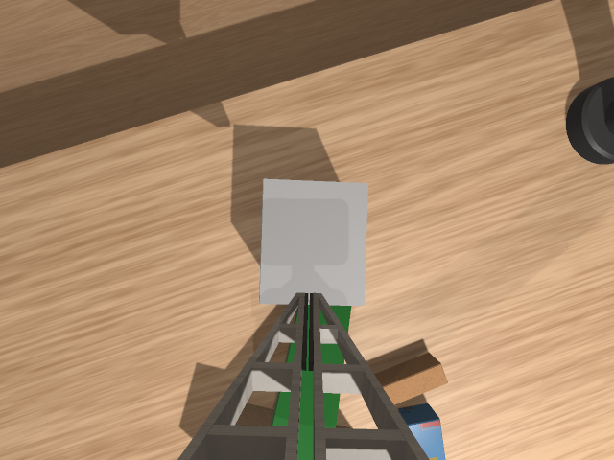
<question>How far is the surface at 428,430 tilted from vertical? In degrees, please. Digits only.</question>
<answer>90</answer>
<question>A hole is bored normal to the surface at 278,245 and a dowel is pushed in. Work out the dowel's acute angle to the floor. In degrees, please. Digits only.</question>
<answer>90</answer>
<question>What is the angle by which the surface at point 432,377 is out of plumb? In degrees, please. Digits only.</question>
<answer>90</answer>
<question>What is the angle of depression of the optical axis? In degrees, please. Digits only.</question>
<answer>87</answer>
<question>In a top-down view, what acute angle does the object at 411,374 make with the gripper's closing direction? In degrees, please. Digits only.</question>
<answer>21</answer>
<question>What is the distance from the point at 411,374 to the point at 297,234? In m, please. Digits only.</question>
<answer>0.19</answer>
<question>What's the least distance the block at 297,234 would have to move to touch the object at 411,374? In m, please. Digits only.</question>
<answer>0.10</answer>
